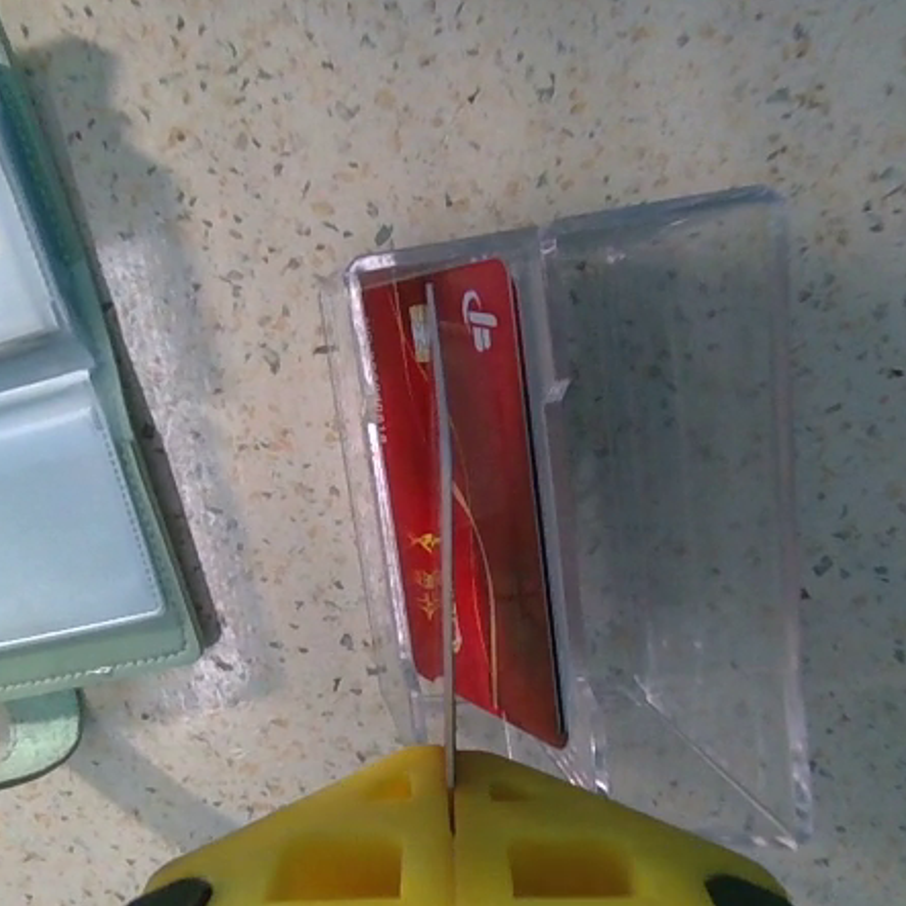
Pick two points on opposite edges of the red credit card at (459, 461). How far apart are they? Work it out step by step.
Actual size ≈ 8.6 cm
Endpoints: (436, 272), (491, 713)
Size in pixels = √((491 − 436)² + (713 − 272)²) = 444 px
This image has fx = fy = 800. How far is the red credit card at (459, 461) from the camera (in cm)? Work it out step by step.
Depth = focal length × actual size / size in pixels = 800 × 8.6 / 444 = 15.5 cm
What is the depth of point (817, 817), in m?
0.194
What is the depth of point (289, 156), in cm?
17.6
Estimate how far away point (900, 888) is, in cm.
19.5
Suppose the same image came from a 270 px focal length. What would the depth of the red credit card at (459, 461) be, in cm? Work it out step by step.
Depth = focal length × actual size / size in pixels = 270 × 8.6 / 444 = 5.2 cm
